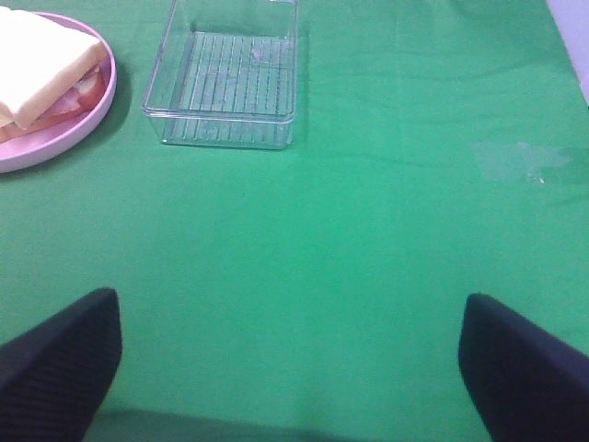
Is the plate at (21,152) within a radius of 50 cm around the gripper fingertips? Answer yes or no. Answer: Yes
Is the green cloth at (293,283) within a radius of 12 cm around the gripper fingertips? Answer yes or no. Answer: No
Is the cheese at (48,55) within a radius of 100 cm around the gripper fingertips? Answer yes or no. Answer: Yes
